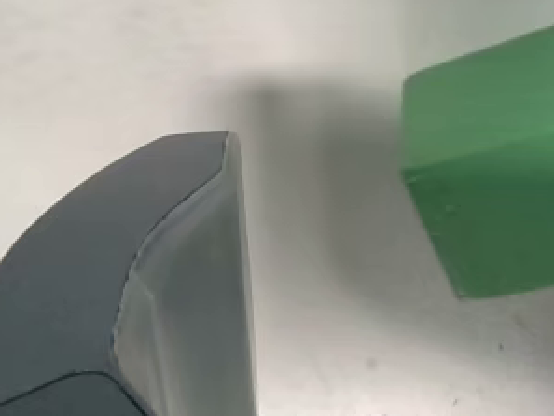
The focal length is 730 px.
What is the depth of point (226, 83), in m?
0.187
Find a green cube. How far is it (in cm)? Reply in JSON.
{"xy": [512, 176], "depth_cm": 14.1}
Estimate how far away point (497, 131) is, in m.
0.141
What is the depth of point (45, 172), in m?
0.221
